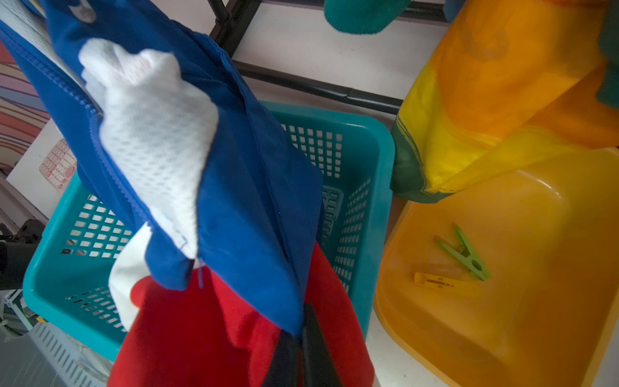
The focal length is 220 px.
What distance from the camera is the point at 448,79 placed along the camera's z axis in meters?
0.12

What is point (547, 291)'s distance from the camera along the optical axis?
0.22 m

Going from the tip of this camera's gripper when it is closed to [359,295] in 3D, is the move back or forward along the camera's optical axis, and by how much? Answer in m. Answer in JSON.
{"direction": "forward", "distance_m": 0.076}

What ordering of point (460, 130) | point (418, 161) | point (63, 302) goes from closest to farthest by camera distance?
point (460, 130) < point (418, 161) < point (63, 302)

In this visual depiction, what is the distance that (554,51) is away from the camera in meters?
0.08

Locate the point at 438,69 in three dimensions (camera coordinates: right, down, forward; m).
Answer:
(0.083, -0.068, 0.128)

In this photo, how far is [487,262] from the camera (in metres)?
0.24

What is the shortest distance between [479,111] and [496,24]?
0.127ft

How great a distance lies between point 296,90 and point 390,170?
22.0 cm

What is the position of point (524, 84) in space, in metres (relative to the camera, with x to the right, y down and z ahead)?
(0.100, -0.045, 0.096)

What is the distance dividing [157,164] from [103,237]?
32.3 centimetres

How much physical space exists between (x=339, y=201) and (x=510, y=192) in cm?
20.2

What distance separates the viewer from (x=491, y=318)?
0.761 ft

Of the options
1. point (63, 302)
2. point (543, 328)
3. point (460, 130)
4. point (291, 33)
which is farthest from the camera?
point (291, 33)

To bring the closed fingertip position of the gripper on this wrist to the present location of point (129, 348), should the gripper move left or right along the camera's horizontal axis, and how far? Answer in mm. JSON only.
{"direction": "left", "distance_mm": 74}

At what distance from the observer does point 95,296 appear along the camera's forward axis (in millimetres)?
253

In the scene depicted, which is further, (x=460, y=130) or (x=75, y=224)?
(x=75, y=224)

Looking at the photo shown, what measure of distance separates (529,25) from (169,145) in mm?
133

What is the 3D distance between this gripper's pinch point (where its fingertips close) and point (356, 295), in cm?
9.2

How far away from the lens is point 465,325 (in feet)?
0.77

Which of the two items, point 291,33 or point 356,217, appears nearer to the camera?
point 356,217

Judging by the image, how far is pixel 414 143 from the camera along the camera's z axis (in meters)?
0.18

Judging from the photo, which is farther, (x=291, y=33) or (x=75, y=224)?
(x=291, y=33)

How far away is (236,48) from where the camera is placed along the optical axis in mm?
419

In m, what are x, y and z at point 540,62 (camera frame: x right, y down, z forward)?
(0.097, -0.049, 0.087)

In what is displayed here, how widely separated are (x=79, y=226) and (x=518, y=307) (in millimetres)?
513

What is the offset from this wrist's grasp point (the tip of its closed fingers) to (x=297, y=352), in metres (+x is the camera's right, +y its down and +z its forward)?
(-0.001, -0.004, -0.028)
